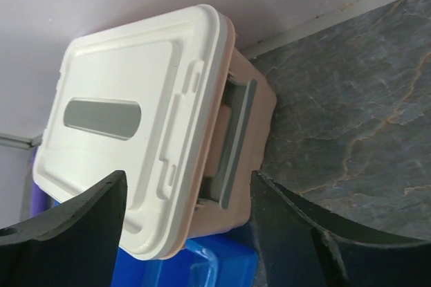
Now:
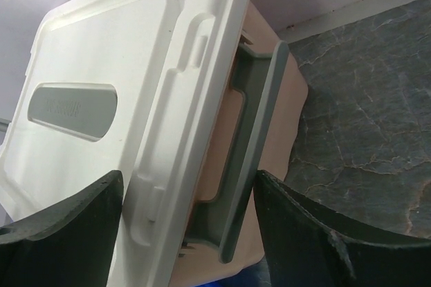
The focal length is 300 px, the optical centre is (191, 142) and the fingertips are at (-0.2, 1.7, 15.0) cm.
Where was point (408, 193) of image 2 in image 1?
[344, 149]
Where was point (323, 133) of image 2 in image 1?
[288, 117]
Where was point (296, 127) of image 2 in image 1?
[269, 125]
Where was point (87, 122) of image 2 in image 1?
[118, 127]
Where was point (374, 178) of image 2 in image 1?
[323, 143]
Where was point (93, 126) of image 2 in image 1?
[124, 130]
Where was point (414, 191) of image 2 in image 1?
[347, 148]
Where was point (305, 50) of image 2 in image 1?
[272, 59]
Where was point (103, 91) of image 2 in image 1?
[129, 105]
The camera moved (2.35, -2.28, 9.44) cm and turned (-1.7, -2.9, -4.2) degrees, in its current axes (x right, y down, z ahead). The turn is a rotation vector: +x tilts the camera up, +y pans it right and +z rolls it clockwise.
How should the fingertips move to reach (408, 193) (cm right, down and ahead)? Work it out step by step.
In image 1: (344, 149)
Lens distortion: small
Corrected for the turn = (344, 149) rotated by (1.7, 2.9, 4.2) degrees = (363, 152)
Shift in x = 363 − 408 = -45 px
Pixels from centre = 363 − 191 = 172 px
Depth = (focal length × move right − pixels from centre × move ahead) ÷ shift = (300 × 2.35 − 172 × 9.44) ÷ (-45) = (705 − 1623.68) ÷ (-45) = -918.68 ÷ (-45) = 20.4 cm
Right of the camera ≈ 15.0 cm
Down from the camera ≈ 3.5 cm
From the fingertips = (right, down, depth) − fingertips = (15.0, 3.5, 20.4) − (-0.2, 1.7, 15.0) = (15.2, 1.8, 5.4) cm
Between the fingers? no
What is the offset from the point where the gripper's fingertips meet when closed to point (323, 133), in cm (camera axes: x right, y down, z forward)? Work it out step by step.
In image 1: (288, 117)
Lens distortion: small
Corrected for the turn = (288, 117) rotated by (1.7, 2.9, 4.2) degrees = (307, 115)
Shift in y = 115 − 133 = -18 px
Pixels from centre = 115 − 142 = -27 px
Depth = (focal length × move down − pixels from centre × move ahead) ÷ shift = (300 × (-2.28) − (-27) × 9.44) ÷ (-18) = (-684 − (-254.88)) ÷ (-18) = -429.12 ÷ (-18) = 23.8 cm
Right of the camera = (x − centre x) × depth ÷ focal length = (323 − 191) × 23.8 ÷ 300 = 10.5 cm
Down from the camera = (y − centre y) × depth ÷ focal length = (133 − 142) × 23.8 ÷ 300 = -0.7 cm
From the fingertips = (right, down, depth) − fingertips = (10.5, -0.7, 23.8) − (-0.2, 1.7, 15.0) = (10.7, -2.4, 8.8) cm
Between the fingers? no
